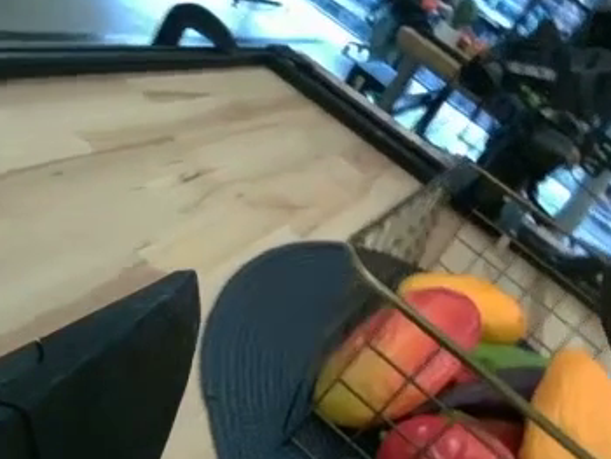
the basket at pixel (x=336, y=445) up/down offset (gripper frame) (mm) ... 193 down
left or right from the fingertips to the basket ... left
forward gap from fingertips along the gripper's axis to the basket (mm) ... 162
